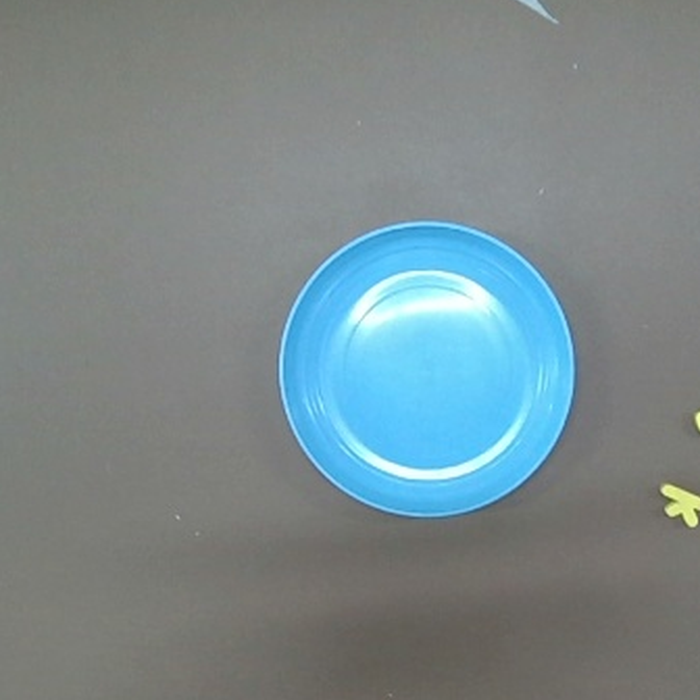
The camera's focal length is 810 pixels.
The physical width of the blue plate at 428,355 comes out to 0.197 m.
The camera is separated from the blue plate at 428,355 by 0.558 m.
